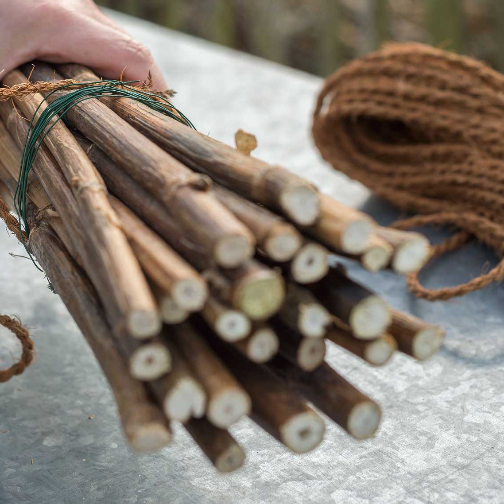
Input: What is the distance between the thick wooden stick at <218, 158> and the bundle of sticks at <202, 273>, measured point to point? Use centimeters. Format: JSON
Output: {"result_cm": 4.9}
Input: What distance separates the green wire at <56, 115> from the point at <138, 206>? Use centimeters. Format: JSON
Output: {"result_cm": 7.0}
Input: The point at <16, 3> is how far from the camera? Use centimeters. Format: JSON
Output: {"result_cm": 59.0}
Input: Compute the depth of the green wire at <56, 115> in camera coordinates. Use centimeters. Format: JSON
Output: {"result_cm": 53.1}
